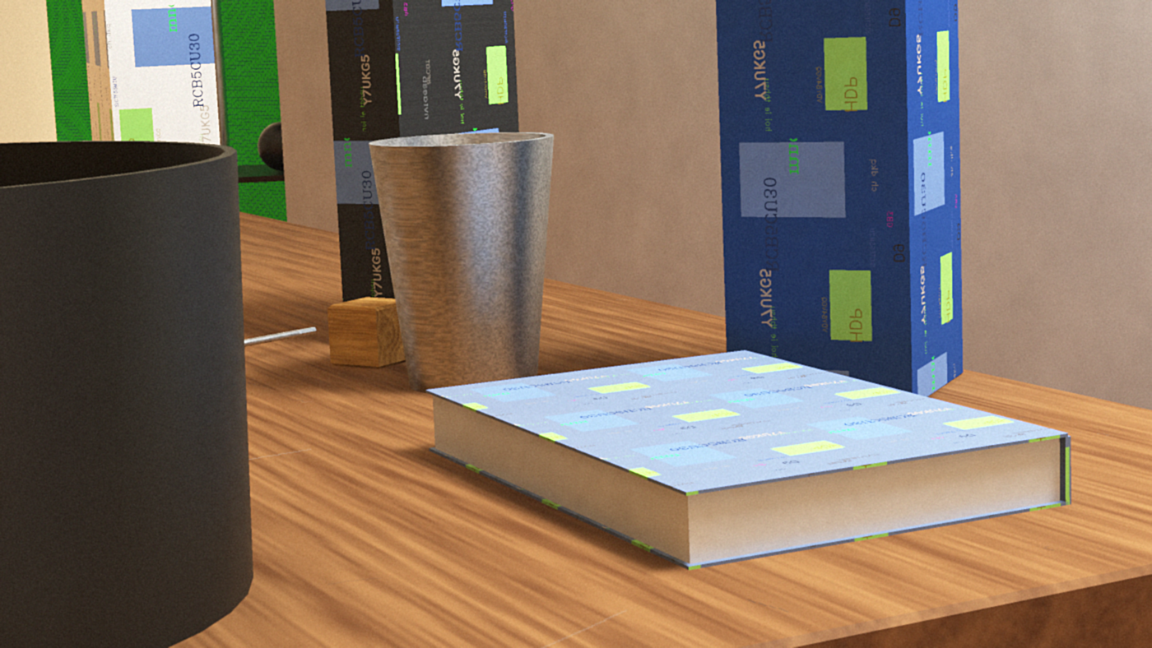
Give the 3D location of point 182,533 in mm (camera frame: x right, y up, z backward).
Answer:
(-95, -51, -518)

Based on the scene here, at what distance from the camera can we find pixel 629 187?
1.662 meters

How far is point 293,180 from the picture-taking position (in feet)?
7.715

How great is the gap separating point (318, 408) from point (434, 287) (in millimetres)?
64

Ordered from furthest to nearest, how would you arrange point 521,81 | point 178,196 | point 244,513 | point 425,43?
point 521,81
point 425,43
point 244,513
point 178,196

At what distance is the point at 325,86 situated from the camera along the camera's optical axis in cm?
223.2

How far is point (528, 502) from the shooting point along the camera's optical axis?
650mm

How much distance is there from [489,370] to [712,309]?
75.2 centimetres

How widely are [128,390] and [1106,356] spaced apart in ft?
2.620

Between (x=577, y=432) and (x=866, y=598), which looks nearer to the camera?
(x=866, y=598)

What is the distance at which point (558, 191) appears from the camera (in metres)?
1.774

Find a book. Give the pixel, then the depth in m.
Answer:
(746, 455), 0.604 m

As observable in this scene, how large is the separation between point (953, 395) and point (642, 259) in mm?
876

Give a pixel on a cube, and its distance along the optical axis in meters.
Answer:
(365, 334), 0.897 meters

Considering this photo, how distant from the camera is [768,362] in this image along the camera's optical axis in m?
0.753

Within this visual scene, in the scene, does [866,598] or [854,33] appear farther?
[854,33]

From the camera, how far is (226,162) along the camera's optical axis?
0.538 m

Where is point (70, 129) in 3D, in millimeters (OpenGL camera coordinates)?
(-1423, 548, -6010)

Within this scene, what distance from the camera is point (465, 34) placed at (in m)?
0.969
